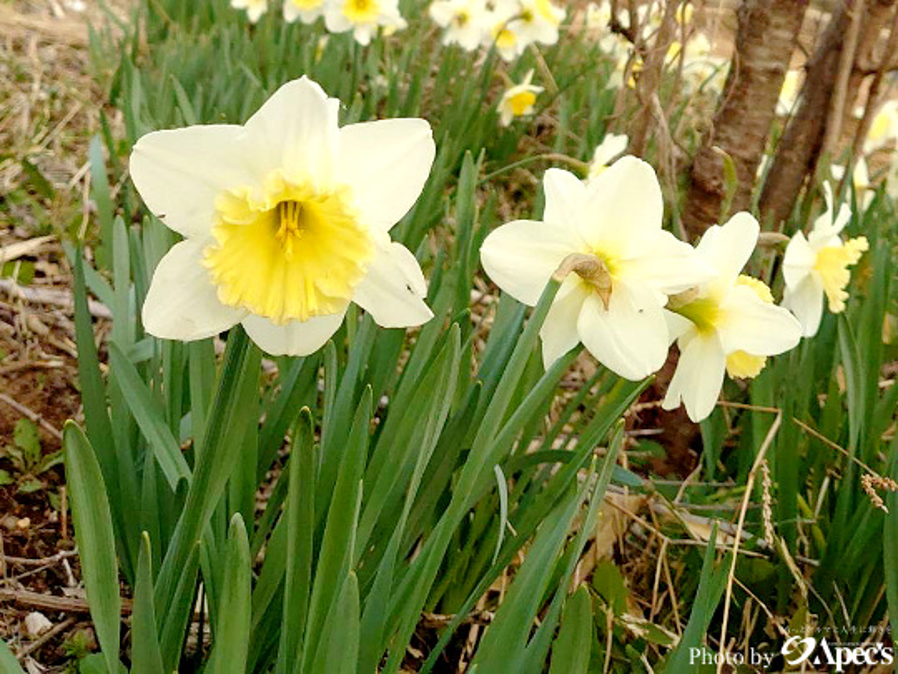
1. Tell me the distance from the viewpoint to the white petal seen at [190, 173].
A) 191.1 cm B) 44.2 cm C) 21.3 cm D) 91.9 cm
B
2. Do you know how wide the white petal seen at [190, 173] is?
A) 1.5 cm B) 3.2 cm
B
3. Wider than 4 cm? I mean the white daffodil seen at [283, 223].
A) Yes B) No
A
